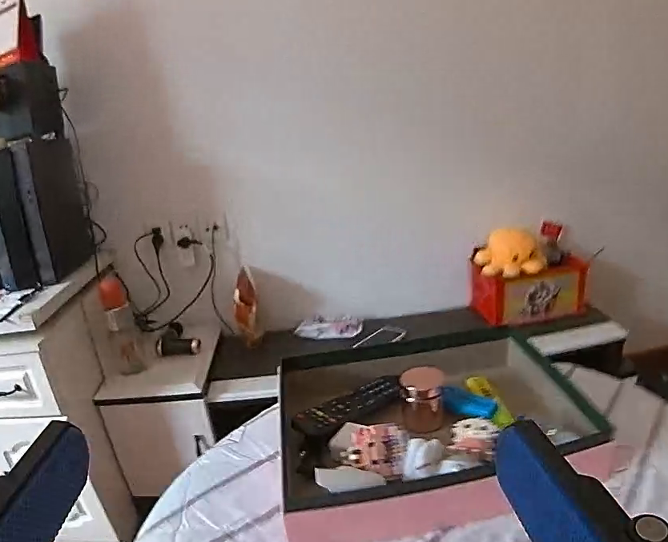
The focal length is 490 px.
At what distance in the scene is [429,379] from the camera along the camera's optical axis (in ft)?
1.542

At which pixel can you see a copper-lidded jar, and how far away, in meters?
(422, 396), 0.457 meters

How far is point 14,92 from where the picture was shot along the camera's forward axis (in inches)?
38.73

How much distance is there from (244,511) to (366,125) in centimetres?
117.7

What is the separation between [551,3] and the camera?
1312 mm

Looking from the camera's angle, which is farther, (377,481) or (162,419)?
(162,419)

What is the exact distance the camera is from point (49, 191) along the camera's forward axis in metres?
1.077

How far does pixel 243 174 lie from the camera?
4.495ft

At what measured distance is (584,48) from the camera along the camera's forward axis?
135.8cm

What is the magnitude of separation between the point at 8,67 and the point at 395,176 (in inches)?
43.58

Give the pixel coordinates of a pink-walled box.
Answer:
[380,520]

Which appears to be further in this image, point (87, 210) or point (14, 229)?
point (87, 210)

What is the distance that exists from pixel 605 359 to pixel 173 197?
133.0 cm

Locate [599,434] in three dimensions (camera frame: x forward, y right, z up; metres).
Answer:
(0.346, 0.220, -0.130)

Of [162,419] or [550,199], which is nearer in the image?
[162,419]

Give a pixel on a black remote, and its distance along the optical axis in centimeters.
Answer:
(348, 402), 49.3 centimeters

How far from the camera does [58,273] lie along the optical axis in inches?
43.15

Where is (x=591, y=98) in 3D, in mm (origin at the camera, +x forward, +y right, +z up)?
(1402, 860, 567)

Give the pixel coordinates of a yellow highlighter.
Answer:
(503,415)

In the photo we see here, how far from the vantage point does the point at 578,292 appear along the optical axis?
4.403 ft

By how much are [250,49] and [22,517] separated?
4.565 feet
